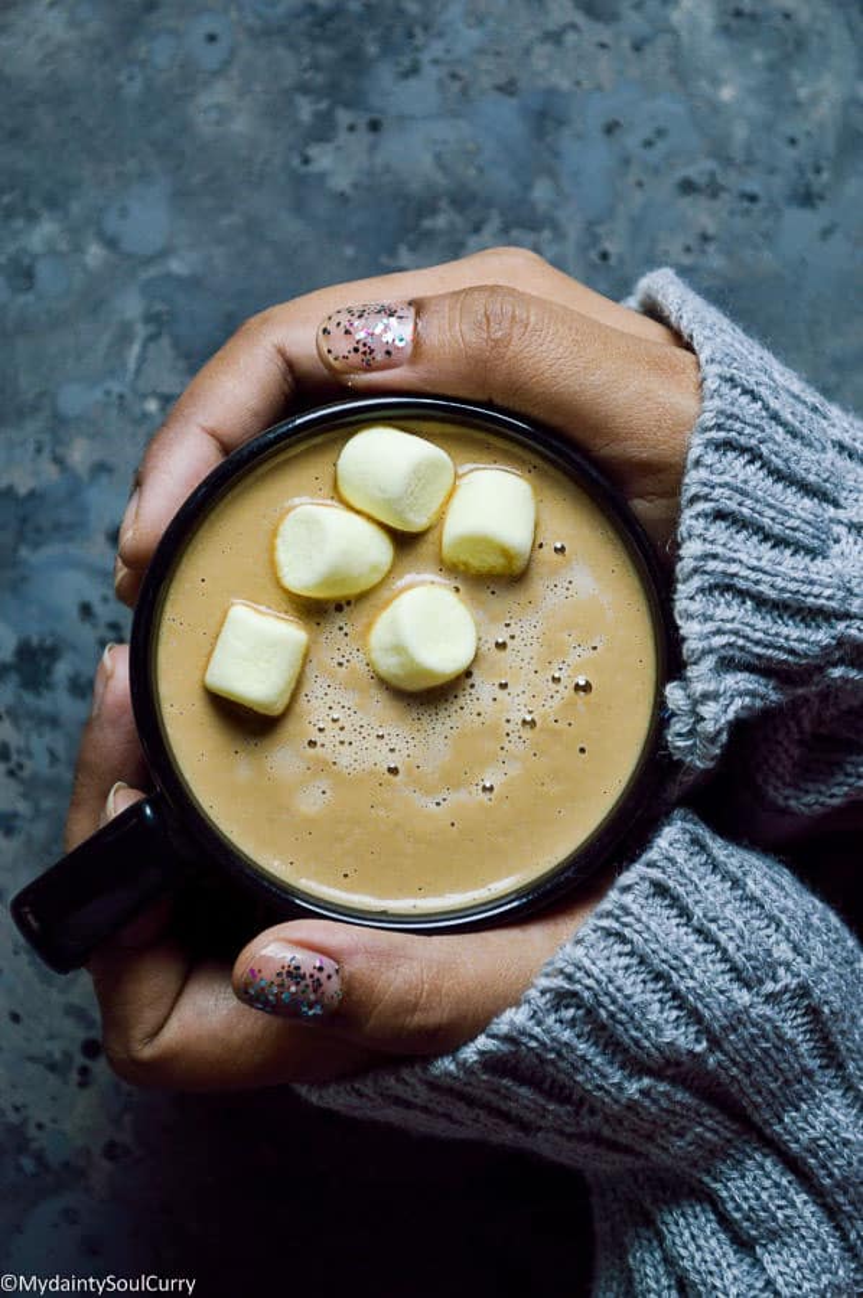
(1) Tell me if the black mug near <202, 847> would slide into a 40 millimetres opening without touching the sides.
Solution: No
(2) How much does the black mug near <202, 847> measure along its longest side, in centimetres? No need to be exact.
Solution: Roughly 13 centimetres at its longest.
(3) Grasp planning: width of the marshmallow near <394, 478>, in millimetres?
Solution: About 20 millimetres.
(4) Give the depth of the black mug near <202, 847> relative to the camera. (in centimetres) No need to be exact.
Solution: That's 37 centimetres.
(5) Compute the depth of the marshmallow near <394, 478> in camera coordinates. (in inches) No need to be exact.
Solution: It's 15 inches away.
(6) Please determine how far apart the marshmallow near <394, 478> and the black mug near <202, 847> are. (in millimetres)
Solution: Straight line: 75 millimetres.
